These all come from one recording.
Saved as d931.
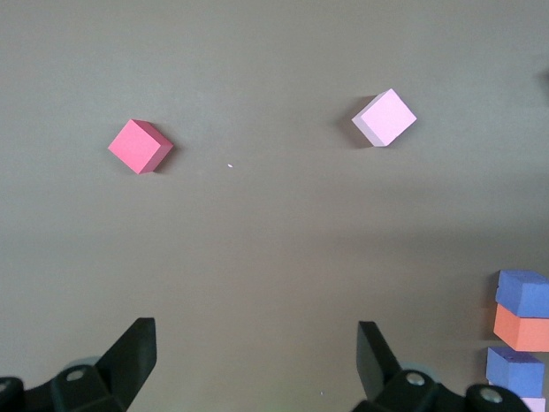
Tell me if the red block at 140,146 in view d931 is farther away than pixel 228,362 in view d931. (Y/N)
N
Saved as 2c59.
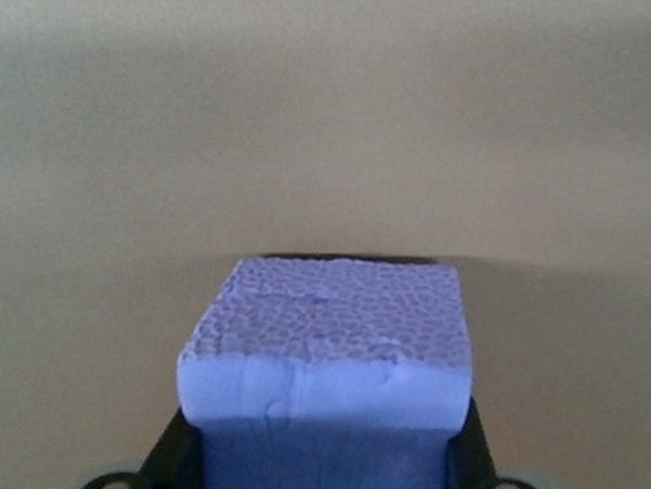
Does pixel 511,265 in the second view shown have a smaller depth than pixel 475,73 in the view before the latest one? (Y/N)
Y
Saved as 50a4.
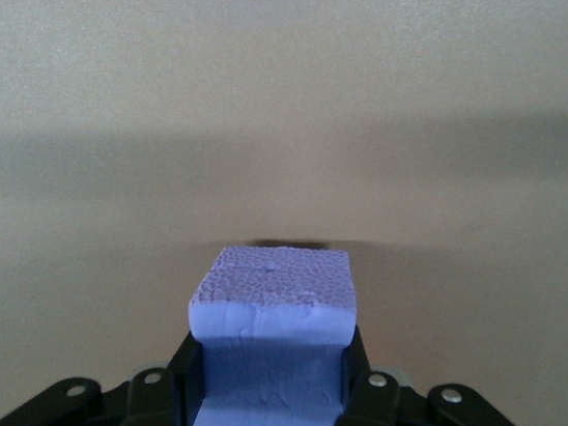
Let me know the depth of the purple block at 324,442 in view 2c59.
0.143 m
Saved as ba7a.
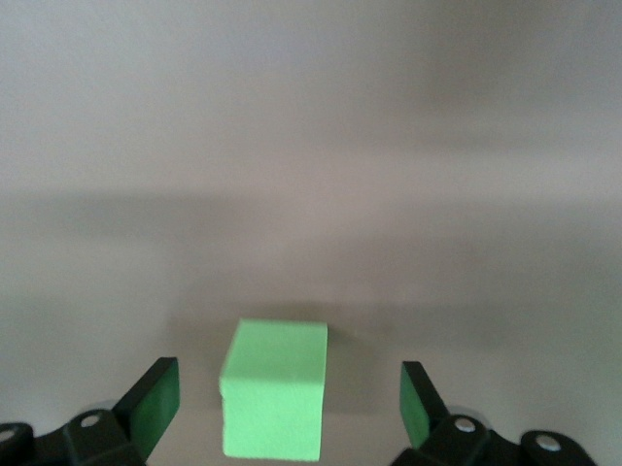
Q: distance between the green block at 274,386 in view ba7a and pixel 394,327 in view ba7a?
0.096 m
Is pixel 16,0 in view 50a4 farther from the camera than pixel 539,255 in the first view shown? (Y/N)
N
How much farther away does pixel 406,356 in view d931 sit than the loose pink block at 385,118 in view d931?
0.130 m
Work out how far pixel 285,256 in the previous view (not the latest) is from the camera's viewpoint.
0.173 m
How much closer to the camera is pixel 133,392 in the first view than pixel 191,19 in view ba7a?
0.078 m
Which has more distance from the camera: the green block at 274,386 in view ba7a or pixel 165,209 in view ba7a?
pixel 165,209 in view ba7a
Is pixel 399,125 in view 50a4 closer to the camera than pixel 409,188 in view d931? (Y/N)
Y
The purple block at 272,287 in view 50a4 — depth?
0.148 m
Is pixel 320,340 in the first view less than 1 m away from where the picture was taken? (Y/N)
Y
